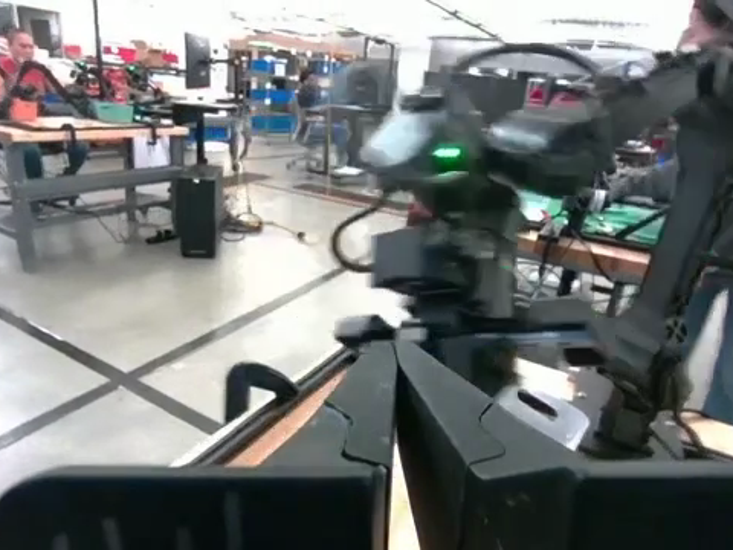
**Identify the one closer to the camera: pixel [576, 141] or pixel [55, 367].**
Pixel [576, 141], it seems.

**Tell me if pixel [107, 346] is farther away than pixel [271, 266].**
nope

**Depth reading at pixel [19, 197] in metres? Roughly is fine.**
2.9 m or so.

